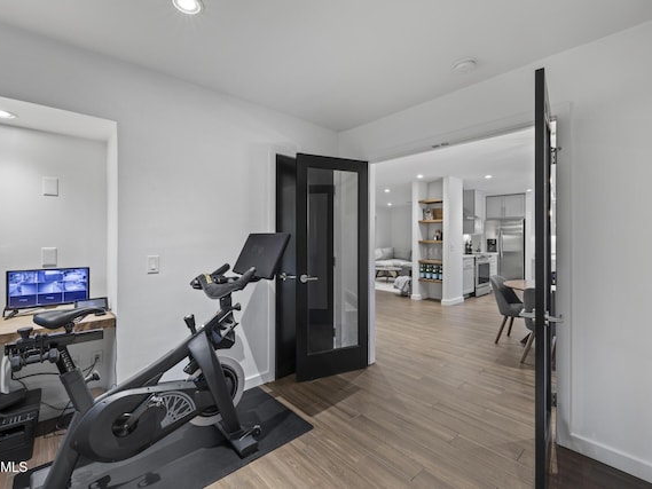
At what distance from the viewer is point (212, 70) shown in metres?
2.21

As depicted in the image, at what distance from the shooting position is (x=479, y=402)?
8.63ft

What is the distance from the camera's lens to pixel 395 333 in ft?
14.7

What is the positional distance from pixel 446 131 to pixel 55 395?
3681 mm

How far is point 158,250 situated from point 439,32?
2350 millimetres

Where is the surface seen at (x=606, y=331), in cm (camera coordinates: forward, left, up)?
(194, -170, -53)

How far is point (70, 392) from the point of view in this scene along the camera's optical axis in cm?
149

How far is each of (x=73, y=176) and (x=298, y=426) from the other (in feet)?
8.43

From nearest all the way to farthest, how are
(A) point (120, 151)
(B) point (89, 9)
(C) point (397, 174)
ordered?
(B) point (89, 9)
(A) point (120, 151)
(C) point (397, 174)

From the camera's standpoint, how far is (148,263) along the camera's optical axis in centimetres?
219

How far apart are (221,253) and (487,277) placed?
7.16 m

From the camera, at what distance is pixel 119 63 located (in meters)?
2.07

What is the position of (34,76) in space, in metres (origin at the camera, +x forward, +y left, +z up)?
(1.76, 1.75, 1.01)

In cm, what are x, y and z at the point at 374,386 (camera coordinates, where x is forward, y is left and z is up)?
(286, -44, -132)

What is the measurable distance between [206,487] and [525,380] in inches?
116

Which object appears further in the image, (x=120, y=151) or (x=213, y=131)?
(x=213, y=131)

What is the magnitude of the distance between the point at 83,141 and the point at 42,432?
7.01ft

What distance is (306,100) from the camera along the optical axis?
2.71 meters

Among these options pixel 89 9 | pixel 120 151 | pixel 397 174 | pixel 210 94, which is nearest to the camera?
pixel 89 9

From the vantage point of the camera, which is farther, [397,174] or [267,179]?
[397,174]

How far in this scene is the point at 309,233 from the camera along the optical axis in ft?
10.0

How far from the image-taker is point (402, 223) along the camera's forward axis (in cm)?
1095

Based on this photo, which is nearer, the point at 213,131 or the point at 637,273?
the point at 637,273
